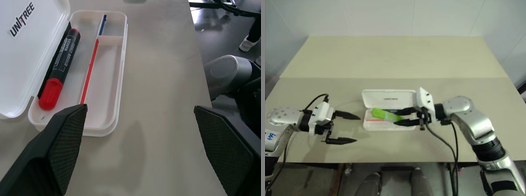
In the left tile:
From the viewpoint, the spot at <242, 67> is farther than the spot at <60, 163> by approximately 27.9cm.
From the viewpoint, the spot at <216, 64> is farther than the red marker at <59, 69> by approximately 19.8cm.
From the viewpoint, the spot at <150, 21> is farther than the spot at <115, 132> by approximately 9.1cm.
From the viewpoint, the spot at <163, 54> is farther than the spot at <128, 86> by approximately 3.0cm.
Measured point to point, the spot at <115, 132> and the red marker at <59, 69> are 9.3cm apart.
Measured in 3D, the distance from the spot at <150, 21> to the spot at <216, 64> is 21.4cm.
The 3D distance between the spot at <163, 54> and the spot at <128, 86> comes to 7.3cm.
